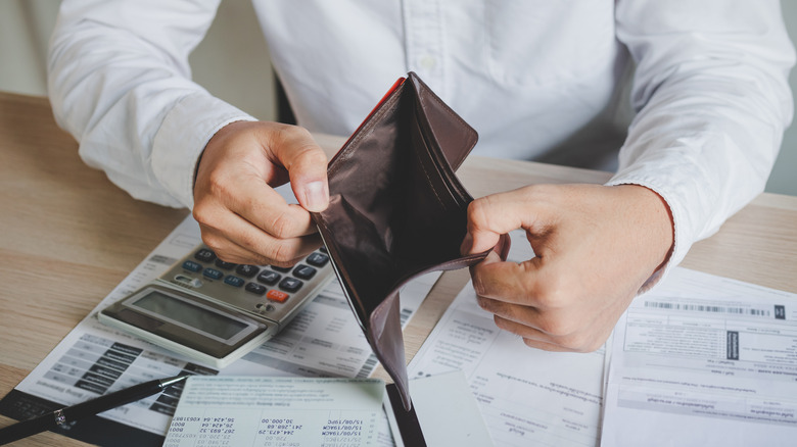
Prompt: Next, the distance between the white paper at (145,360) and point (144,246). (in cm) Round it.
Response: ~12 cm

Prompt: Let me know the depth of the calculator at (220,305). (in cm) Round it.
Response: ~53 cm

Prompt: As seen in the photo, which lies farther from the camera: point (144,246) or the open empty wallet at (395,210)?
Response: point (144,246)

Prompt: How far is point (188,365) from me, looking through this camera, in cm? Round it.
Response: ~50 cm

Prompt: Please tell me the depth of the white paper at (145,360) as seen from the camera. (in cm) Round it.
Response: ~51 cm

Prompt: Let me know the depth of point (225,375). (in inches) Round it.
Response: ~20 in

